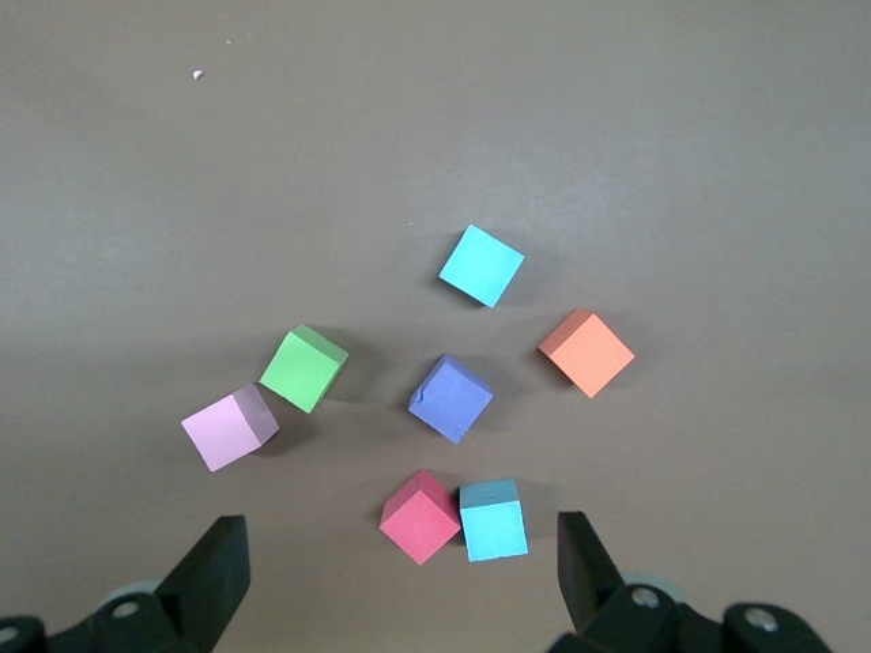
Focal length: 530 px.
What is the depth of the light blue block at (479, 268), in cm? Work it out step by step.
Real size: about 5.9 cm
Edge pixels: (465, 293), (497, 239)
Size in pixels = sqrt((497 - 465)^2 + (293 - 239)^2) = 63 px
Distance from the camera = focal length * real size / size in pixels = 530 * 5.9 / 63 = 49.6 cm
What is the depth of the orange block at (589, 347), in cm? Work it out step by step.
Real size: about 6.0 cm
Edge pixels: (565, 372), (609, 328)
Size in pixels = sqrt((609 - 565)^2 + (372 - 328)^2) = 62 px
Distance from the camera = focal length * real size / size in pixels = 530 * 6.0 / 62 = 51.3 cm
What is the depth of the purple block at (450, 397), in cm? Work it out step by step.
Real size: about 6.7 cm
Edge pixels: (430, 426), (470, 371)
Size in pixels = sqrt((470 - 430)^2 + (426 - 371)^2) = 68 px
Distance from the camera = focal length * real size / size in pixels = 530 * 6.7 / 68 = 52.2 cm
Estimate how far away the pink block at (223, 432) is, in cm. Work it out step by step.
Real size: about 7.7 cm
Edge pixels: (197, 447), (267, 408)
Size in pixels = sqrt((267 - 197)^2 + (447 - 408)^2) = 80 px
Distance from the camera = focal length * real size / size in pixels = 530 * 7.7 / 80 = 51.0 cm
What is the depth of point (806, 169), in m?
0.541
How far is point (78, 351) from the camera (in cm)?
57.6
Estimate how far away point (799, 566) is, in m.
0.595
